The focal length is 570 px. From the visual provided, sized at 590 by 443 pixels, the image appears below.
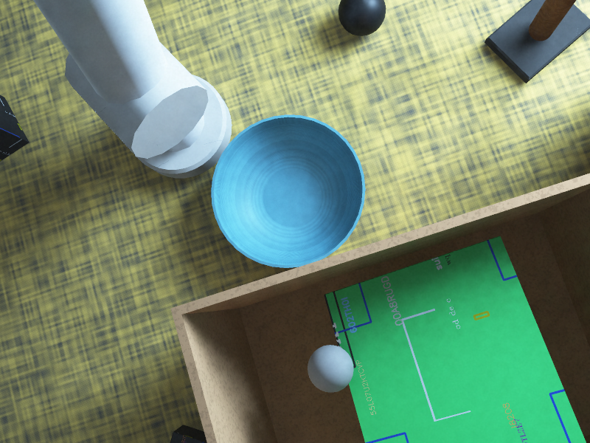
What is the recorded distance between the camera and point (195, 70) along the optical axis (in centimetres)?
72.6

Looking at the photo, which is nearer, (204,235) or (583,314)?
(583,314)

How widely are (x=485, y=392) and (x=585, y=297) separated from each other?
0.195m

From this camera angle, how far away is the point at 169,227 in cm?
70.4

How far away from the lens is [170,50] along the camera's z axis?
0.733 m

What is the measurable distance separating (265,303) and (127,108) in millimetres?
279

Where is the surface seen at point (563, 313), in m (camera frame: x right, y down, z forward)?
(0.300, 0.103, 0.634)

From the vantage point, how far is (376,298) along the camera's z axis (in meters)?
0.527

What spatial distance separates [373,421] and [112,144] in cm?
46.8

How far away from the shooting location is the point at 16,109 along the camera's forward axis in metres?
0.749

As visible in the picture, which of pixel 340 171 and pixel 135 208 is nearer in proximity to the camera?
pixel 340 171

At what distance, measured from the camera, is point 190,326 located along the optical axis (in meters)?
0.476

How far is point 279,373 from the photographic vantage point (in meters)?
0.662

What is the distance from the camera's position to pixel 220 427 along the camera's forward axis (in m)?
0.468

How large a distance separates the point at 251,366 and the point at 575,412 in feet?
1.179

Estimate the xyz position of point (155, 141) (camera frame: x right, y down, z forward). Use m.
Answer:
(-0.139, -0.080, 0.568)

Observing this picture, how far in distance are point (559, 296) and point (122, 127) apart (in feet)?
1.646

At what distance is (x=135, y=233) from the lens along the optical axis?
70.8 cm

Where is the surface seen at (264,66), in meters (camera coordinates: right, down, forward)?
(-0.039, -0.196, 0.716)

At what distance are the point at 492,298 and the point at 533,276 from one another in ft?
0.581
